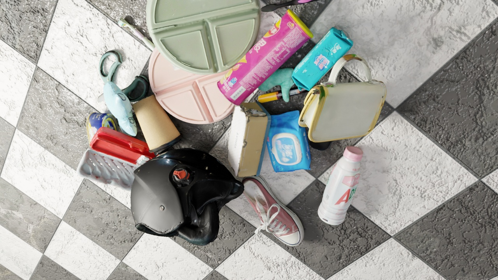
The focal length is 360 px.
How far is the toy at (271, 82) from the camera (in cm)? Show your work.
Edges: (258, 87), (288, 101)
Actual size across the view ~ 7.3 cm
Size in pixels = sqrt((288 - 258)**2 + (101 - 87)**2) = 33 px
Depth = focal length * actual size / size in pixels = 360 * 7.3 / 33 = 79.6 cm
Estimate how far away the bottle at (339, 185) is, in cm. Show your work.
Edges: (356, 147), (327, 224)
Actual size across the view ~ 19.4 cm
Size in pixels = sqrt((356 - 327)**2 + (224 - 147)**2) = 82 px
Depth = focal length * actual size / size in pixels = 360 * 19.4 / 82 = 85.2 cm
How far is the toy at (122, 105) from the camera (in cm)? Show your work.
Edges: (105, 83), (137, 133)
Actual size across the view ~ 14.4 cm
Size in pixels = sqrt((137 - 105)**2 + (133 - 83)**2) = 59 px
Depth = focal length * actual size / size in pixels = 360 * 14.4 / 59 = 87.9 cm
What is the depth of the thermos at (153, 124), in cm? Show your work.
Edges: (141, 99), (167, 148)
Actual size across the view ~ 13.7 cm
Size in pixels = sqrt((167 - 141)**2 + (148 - 99)**2) = 55 px
Depth = focal length * actual size / size in pixels = 360 * 13.7 / 55 = 89.7 cm
